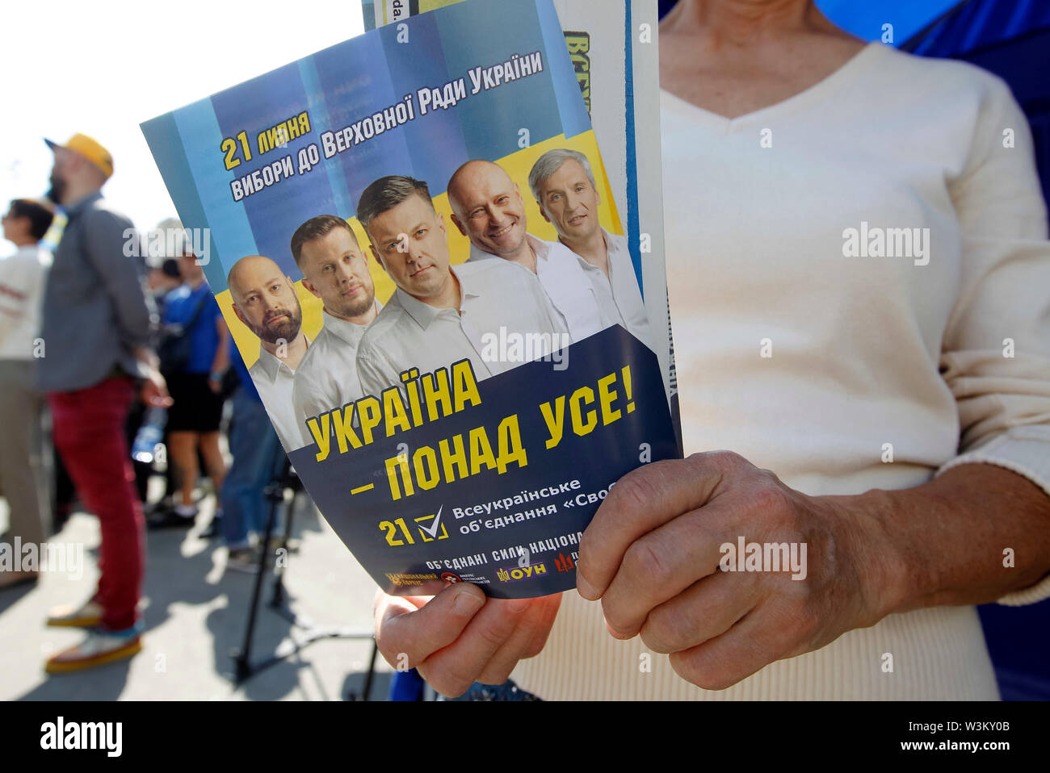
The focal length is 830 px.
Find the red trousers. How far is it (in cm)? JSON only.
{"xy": [106, 489], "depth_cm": 278.9}
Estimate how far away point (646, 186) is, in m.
0.733
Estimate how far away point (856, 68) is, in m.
1.140
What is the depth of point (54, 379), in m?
2.706
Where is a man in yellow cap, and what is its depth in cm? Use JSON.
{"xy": [100, 390], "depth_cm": 276.6}
